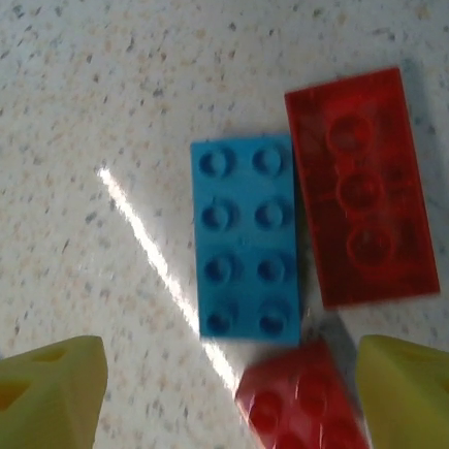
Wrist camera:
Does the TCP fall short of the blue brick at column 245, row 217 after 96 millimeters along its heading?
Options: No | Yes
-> No
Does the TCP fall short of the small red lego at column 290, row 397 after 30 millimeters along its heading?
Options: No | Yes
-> No
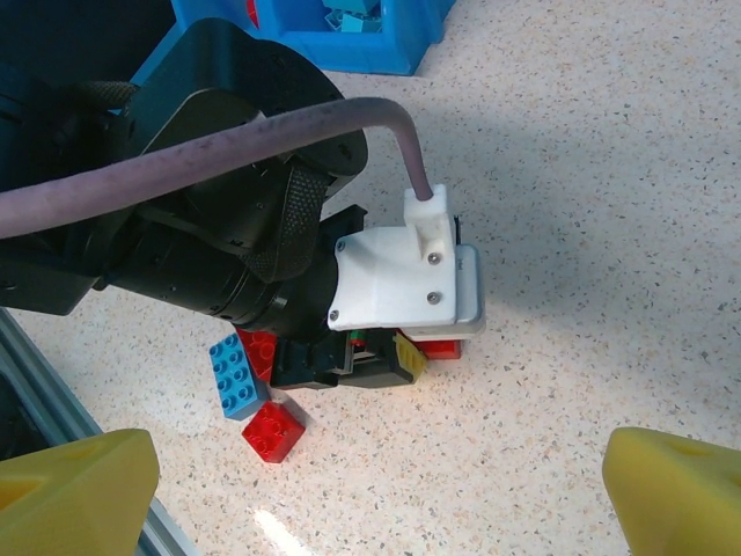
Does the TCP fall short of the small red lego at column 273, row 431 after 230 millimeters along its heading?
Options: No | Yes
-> No
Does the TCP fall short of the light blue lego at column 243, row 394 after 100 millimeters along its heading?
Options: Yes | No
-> Yes
